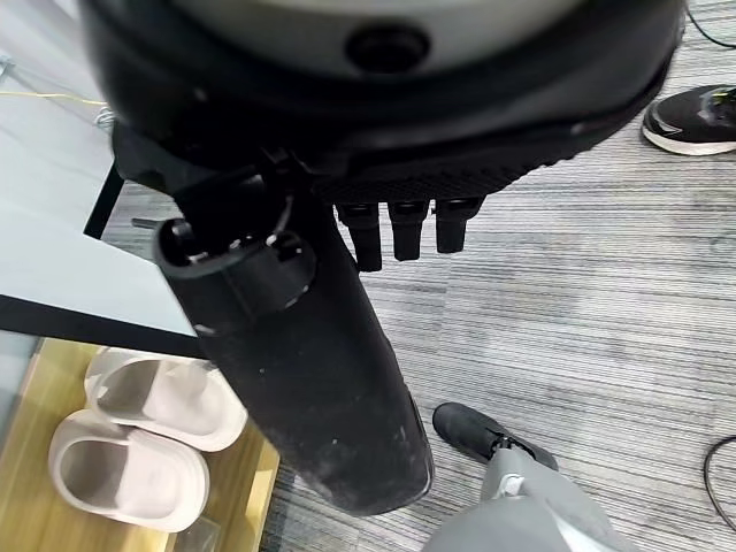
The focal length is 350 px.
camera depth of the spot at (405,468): 8.8 cm
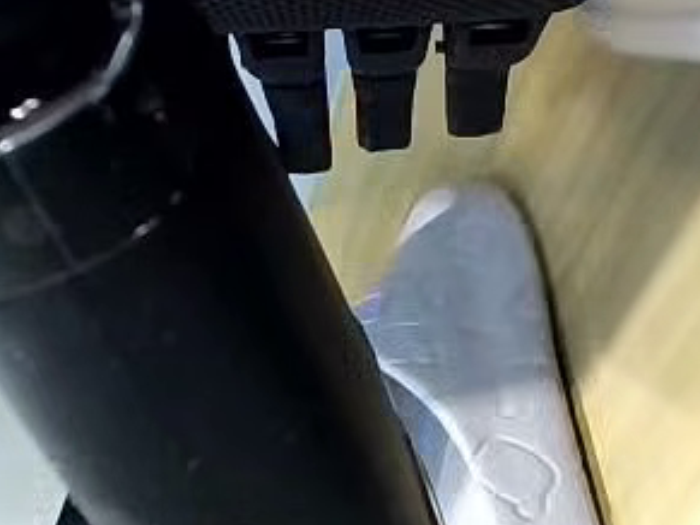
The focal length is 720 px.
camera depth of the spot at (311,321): 7.0 cm
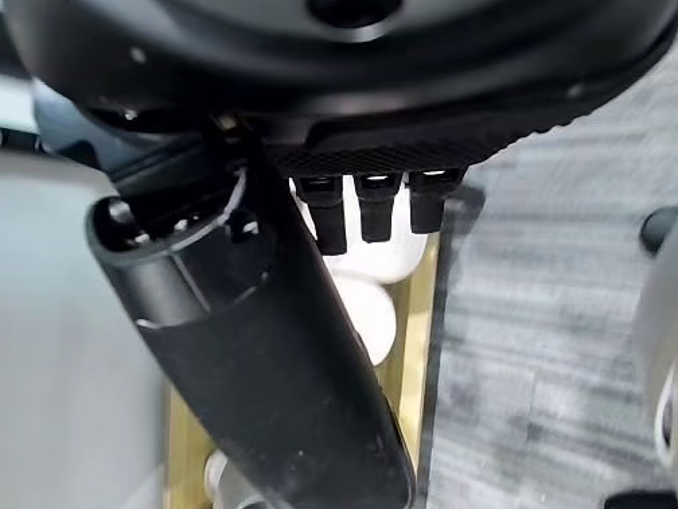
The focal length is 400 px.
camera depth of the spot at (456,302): 65.9 cm
